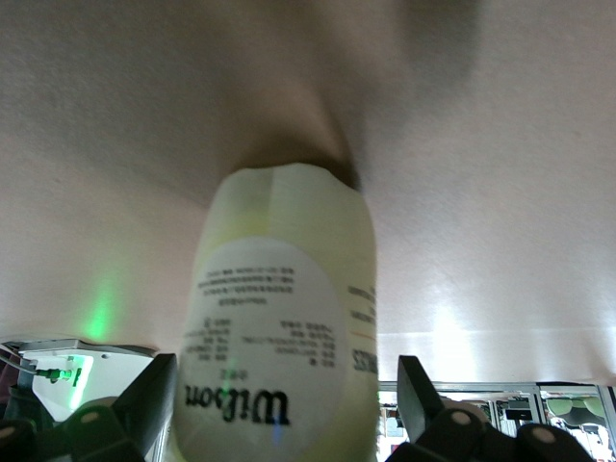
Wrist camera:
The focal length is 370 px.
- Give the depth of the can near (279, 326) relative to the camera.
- It's roughly 11.0 cm from the lens.
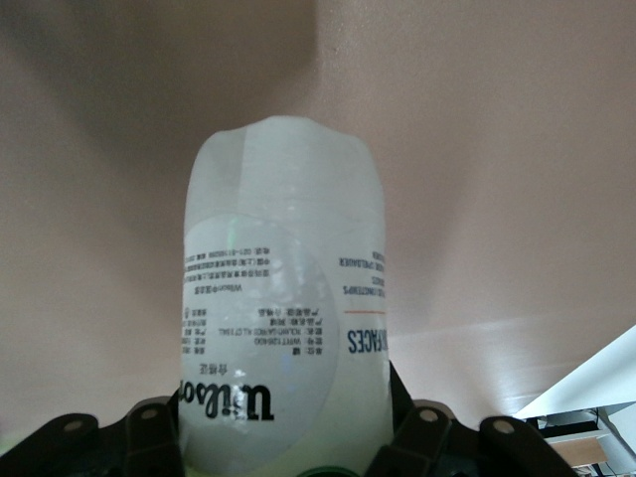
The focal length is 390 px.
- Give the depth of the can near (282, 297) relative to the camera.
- It's roughly 10.3 cm from the lens.
